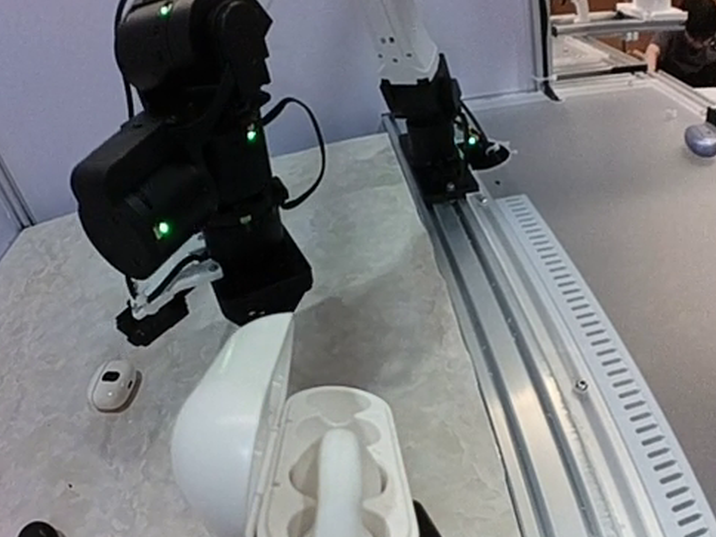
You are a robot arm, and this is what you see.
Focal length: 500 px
> Give me the range from the camera to pixel (x=315, y=64).
76.8cm
> Pixel (x=37, y=39) vs pixel (x=599, y=64): is the first one nearer the camera?
Yes
> Which one's further back, pixel (x=586, y=429) or pixel (x=37, y=401)?
Pixel (x=37, y=401)
> Looking at this photo, what's the depth of pixel (x=209, y=25)?
23.3cm
> Can you tell how far pixel (x=101, y=135) is from the camera?
79.6cm
> What's the distance between pixel (x=209, y=25) and pixel (x=37, y=39)?
69.1cm
